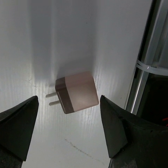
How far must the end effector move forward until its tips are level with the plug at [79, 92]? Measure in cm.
Around 1.2cm
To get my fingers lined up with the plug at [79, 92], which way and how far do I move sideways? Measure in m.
Right by 0.012m
